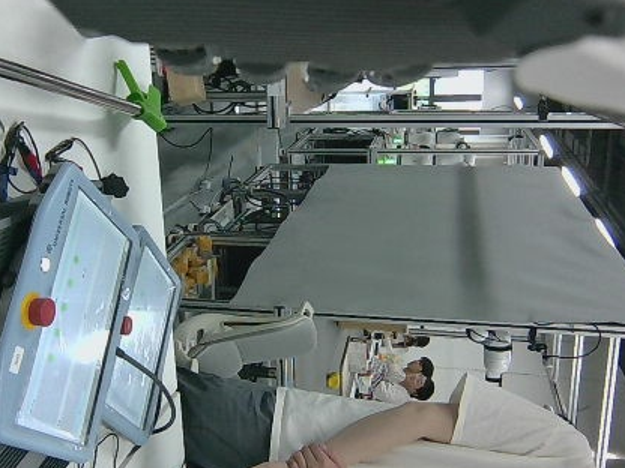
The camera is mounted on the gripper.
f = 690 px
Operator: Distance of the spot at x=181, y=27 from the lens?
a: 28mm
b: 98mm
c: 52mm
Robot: b: 98mm
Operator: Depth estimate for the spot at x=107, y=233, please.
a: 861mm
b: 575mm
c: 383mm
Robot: a: 861mm
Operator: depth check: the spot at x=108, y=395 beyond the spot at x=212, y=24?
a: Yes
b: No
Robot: a: Yes
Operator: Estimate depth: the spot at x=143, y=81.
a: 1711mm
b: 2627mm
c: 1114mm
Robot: c: 1114mm
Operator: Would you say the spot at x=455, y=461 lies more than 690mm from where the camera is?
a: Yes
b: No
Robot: a: Yes
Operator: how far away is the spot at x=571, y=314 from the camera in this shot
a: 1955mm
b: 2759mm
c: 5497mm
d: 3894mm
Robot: a: 1955mm
